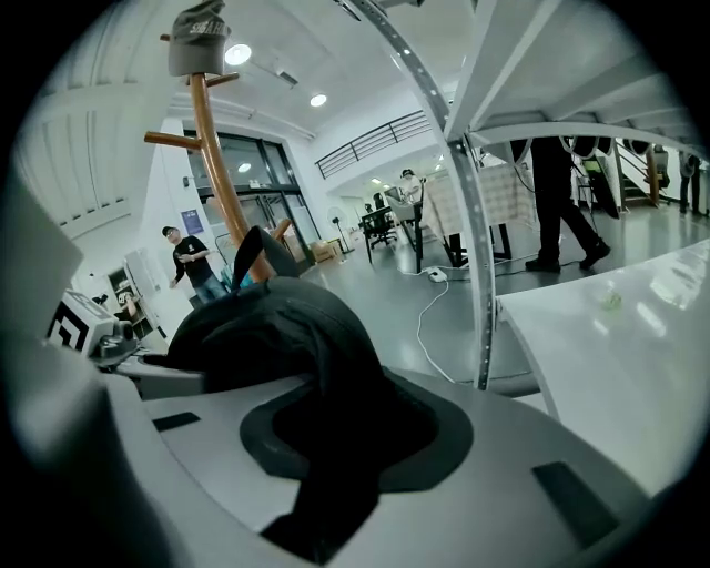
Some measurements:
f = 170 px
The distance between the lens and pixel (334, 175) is 517 centimeters.
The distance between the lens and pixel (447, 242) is 138 centimeters.
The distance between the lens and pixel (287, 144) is 414 centimeters.
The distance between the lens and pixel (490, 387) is 44 centimeters.
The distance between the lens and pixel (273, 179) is 405 centimeters.
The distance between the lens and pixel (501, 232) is 104 centimeters.
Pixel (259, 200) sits 361 centimeters from the camera.
